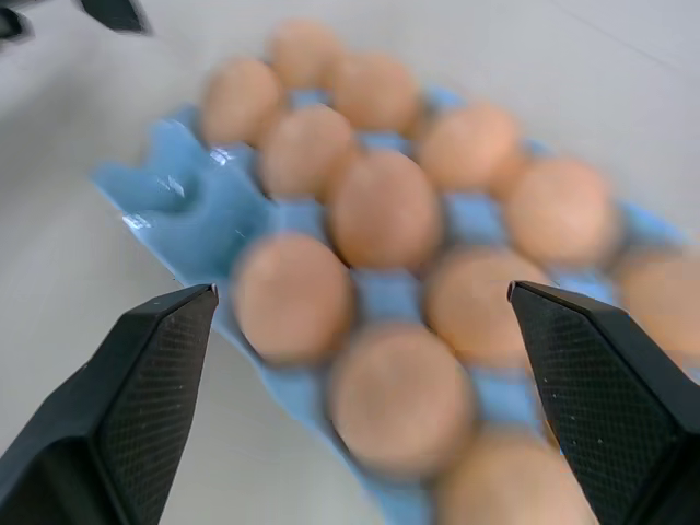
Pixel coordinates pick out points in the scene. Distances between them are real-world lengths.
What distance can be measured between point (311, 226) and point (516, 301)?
0.10m

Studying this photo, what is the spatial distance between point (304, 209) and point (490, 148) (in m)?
0.08

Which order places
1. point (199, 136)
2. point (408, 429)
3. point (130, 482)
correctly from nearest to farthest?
point (130, 482), point (408, 429), point (199, 136)

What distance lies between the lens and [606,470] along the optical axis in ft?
0.23

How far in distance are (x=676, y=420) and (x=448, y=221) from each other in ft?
0.41

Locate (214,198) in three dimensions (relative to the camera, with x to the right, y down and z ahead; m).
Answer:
(-0.057, -0.028, 0.191)

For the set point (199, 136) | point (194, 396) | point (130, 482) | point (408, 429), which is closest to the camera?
point (130, 482)

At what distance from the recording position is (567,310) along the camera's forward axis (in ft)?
0.25

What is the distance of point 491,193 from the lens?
18.0 cm

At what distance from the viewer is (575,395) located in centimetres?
7.5

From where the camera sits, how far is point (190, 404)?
0.280 feet

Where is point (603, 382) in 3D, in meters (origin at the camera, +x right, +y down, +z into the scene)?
(0.040, 0.019, 0.066)

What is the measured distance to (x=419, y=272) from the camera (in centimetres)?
16.8

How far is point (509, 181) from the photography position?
17.8 centimetres

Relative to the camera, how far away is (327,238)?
0.578 ft

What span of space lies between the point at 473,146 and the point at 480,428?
0.11m

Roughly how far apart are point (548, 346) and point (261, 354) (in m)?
0.10

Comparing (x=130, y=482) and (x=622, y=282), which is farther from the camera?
(x=622, y=282)

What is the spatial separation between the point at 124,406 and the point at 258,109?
0.17 m

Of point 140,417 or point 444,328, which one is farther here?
point 444,328

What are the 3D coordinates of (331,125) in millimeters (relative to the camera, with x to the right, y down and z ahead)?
(-5, -59, 186)

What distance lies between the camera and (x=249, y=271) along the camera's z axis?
0.15m

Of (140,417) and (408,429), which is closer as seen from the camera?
(140,417)
